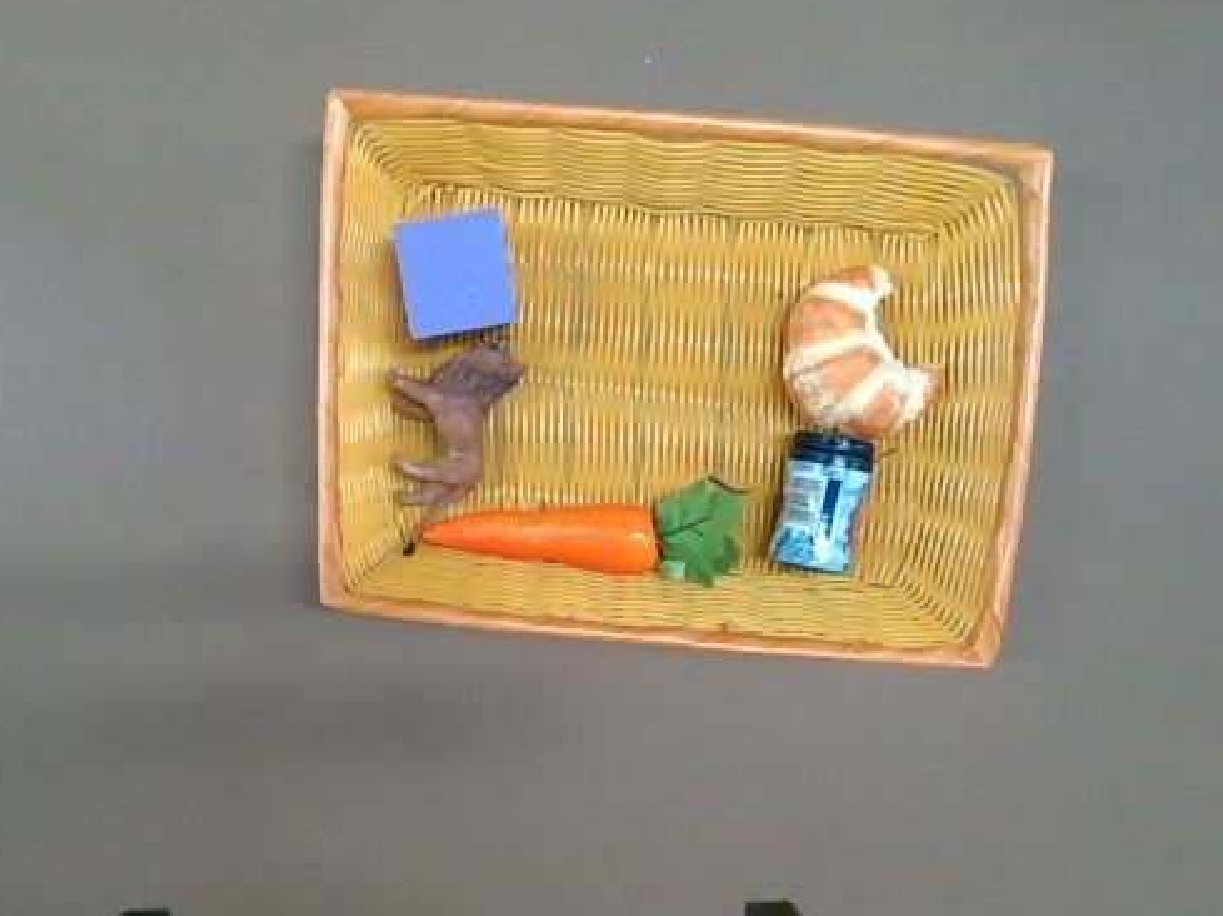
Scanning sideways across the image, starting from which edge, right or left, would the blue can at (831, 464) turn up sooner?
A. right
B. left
A
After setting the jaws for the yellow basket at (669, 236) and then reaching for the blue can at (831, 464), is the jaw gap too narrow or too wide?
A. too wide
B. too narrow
A
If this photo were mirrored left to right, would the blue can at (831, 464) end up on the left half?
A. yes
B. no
A
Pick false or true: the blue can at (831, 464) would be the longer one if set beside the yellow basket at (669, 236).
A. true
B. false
B
